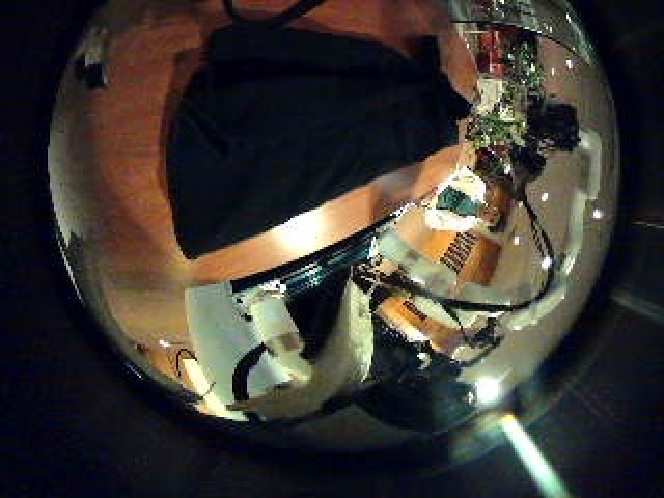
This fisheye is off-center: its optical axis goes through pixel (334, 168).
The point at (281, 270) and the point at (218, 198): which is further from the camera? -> The point at (281, 270)
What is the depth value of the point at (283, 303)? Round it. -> 32 cm
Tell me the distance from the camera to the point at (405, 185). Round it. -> 40 cm
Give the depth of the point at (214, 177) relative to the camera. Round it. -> 11 cm
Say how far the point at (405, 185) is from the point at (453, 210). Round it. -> 104 cm
